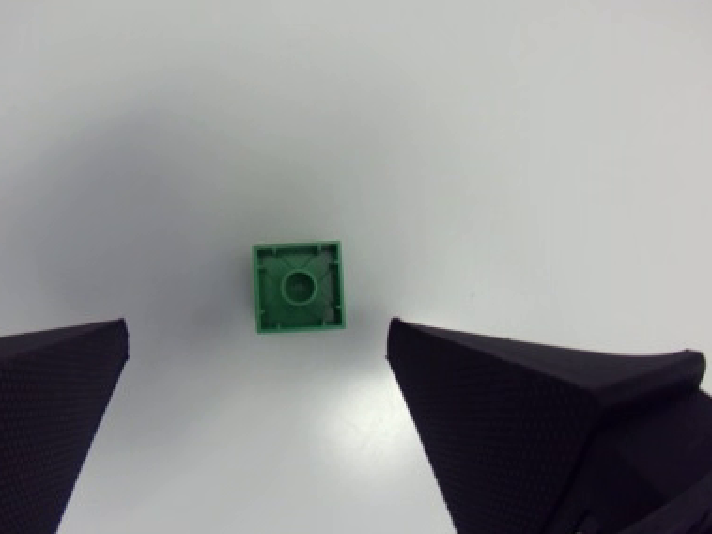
Q1. what depth is pixel <113, 183> at
(in m) A rough figure will do.
A1. 0.17 m

Q2. Looking at this photo, what's the depth of pixel <226, 252>? (in m) A rough figure will do.
A2. 0.17 m

Q3. Any idea how far pixel <226, 252> is from pixel <587, 125>? (in m) A rough figure will do.
A3. 0.20 m

Q4. Could you work out the distance between pixel <113, 183> and pixel <263, 188>? (in m) A rough figure will do.
A4. 0.07 m

